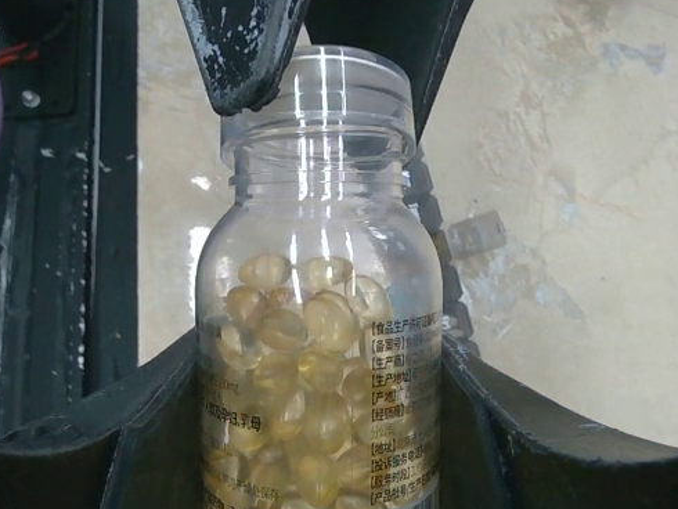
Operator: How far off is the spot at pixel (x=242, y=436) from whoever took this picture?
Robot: 94 mm
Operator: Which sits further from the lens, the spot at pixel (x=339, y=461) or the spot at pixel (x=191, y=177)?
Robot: the spot at pixel (x=191, y=177)
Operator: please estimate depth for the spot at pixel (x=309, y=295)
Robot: 93 mm
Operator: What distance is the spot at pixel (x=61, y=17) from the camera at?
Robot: 471 mm
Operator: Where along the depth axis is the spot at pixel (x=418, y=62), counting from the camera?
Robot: 121 mm
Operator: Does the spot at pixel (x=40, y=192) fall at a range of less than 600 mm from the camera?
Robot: yep
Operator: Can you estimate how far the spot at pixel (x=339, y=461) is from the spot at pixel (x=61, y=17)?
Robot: 512 mm
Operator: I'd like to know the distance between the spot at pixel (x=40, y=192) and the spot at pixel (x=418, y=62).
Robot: 410 mm
